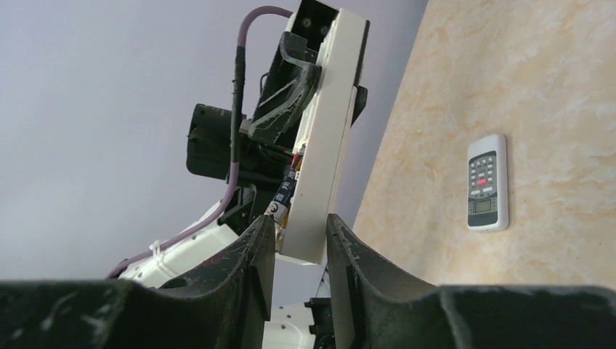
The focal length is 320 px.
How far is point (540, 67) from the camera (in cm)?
41.1
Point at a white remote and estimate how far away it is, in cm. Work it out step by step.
Location: (488, 198)
Edge pixels: (468, 182), (507, 182)
Size in pixels = 507 − 468 = 39 px
Actual size ≈ 5.0 cm
Depth = focal length × actual size ÷ size in pixels = 320 × 5.0 ÷ 39 = 41.0 cm
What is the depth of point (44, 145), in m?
0.61
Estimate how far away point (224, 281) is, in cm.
7.2
